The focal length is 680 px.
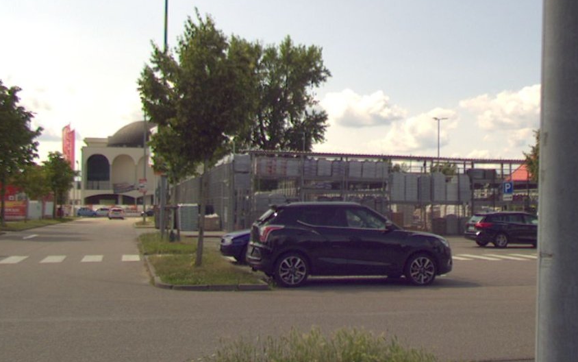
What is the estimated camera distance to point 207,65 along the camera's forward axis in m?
15.3

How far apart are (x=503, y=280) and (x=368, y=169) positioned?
84.4 feet

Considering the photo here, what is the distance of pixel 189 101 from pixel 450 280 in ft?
22.4

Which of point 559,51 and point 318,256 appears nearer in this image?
point 559,51

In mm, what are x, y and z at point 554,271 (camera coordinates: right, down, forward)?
(7253, 2398, 18130)

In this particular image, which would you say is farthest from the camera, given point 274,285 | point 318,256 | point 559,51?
point 274,285

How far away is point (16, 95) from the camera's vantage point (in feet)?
115

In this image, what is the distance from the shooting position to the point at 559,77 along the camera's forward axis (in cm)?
233

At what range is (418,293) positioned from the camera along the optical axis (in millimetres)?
12248

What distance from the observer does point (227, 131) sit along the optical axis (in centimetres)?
1525

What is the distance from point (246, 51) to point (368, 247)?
5.68m

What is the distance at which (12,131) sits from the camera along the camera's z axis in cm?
3504

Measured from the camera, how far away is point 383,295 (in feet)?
39.6

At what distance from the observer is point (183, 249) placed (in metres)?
22.2

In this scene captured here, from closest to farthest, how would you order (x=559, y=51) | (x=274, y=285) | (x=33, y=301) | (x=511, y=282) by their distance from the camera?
(x=559, y=51)
(x=33, y=301)
(x=274, y=285)
(x=511, y=282)

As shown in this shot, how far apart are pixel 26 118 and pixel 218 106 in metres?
23.0

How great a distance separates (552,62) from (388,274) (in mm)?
10901

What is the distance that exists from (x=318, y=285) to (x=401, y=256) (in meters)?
1.79

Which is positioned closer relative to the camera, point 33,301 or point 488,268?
point 33,301

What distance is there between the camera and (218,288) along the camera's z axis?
39.3 ft

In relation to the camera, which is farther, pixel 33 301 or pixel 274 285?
pixel 274 285

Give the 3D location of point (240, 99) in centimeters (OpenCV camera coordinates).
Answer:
(-107, -182, 1576)

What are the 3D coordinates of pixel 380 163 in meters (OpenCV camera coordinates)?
(5.69, -1.03, 41.92)
